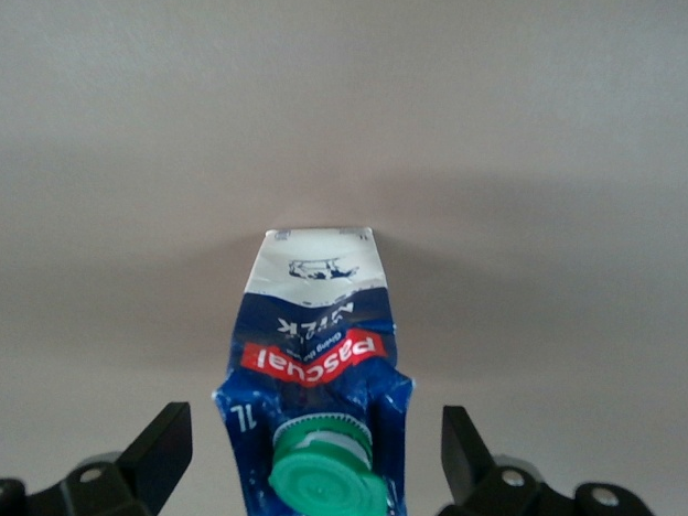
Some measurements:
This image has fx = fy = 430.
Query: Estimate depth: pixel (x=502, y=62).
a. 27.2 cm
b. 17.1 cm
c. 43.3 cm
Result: a. 27.2 cm
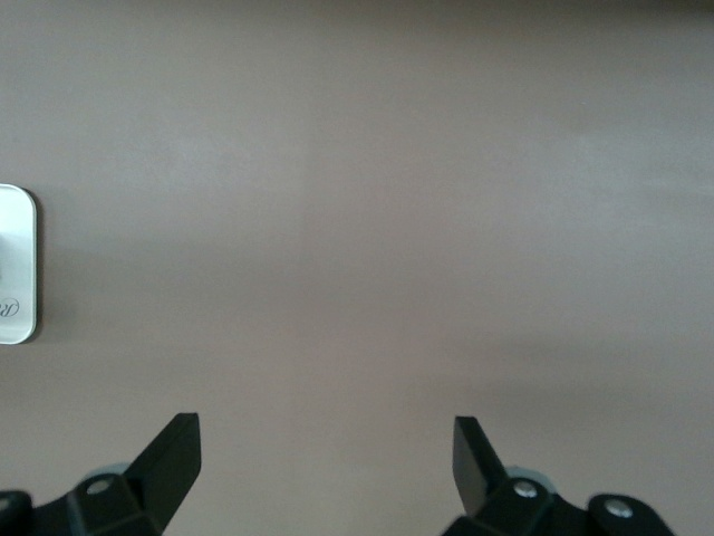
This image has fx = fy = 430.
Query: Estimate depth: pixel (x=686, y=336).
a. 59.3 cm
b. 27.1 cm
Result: a. 59.3 cm
